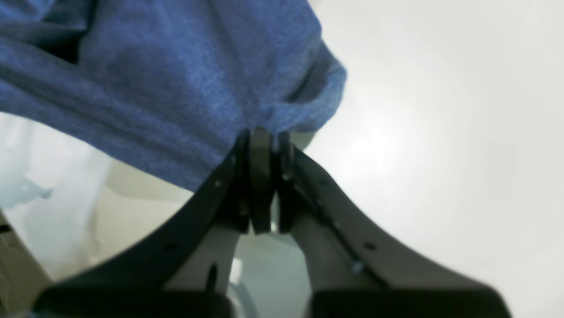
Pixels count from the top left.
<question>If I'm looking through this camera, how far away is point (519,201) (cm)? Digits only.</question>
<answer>17.1</answer>
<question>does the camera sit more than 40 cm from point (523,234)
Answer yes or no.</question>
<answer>No.</answer>
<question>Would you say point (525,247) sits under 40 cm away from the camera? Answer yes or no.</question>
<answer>Yes.</answer>
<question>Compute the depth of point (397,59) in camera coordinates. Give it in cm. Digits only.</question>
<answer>18.3</answer>
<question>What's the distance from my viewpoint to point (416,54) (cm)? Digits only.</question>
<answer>18.1</answer>
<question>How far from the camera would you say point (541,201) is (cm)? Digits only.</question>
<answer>16.8</answer>
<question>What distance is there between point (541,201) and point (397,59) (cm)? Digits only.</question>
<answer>14.1</answer>
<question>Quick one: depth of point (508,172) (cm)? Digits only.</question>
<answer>17.2</answer>
